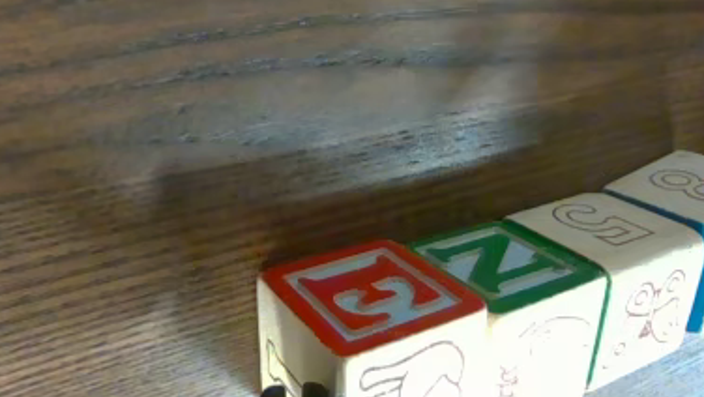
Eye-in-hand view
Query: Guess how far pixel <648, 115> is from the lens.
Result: About 15.9 cm from the camera.
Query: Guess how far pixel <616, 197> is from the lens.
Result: About 15.5 cm from the camera.
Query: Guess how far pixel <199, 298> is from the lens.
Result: About 10.7 cm from the camera.
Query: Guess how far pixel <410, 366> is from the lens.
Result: About 9.6 cm from the camera.
